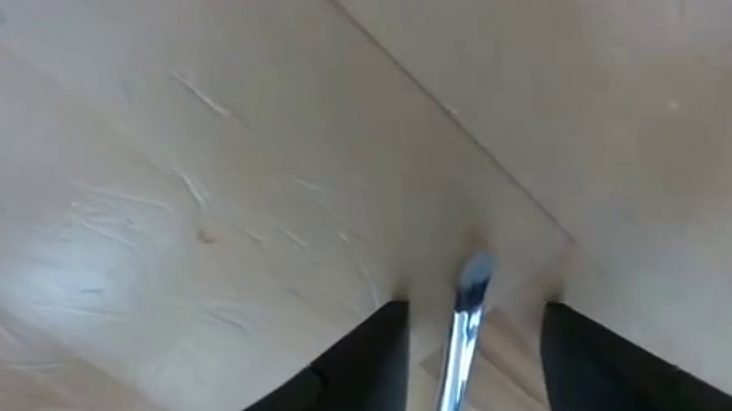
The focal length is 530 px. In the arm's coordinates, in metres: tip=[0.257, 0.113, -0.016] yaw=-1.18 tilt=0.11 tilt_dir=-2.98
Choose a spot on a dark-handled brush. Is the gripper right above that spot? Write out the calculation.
Dark-handled brush: pixel (467, 320)
Going straight down, the gripper lands at: (477, 321)
Offset right in the picture ≈ -0.002 m
Offset up in the picture ≈ 0.002 m
Picture right, in the arm's axes = (cos(yaw), sin(yaw)) = (cos(-1.18), sin(-1.18)) = (0.381, -0.925)
Picture up, in the arm's axes = (-sin(yaw), cos(yaw)) = (0.925, 0.381)
Move = offset right * picture right + offset up * picture up = -0.002 * (0.381, -0.925) + 0.002 * (0.925, 0.381) = (0.001, 0.003) m
New position = tip + move = (0.257, 0.113) + (0.001, 0.003) = (0.258, 0.116) m
Distance to move = sqrt(0.001^2 + 0.003^2) = 0.003 m
Lined up (within 0.02 m)? 0.003 < 0.02, so yes
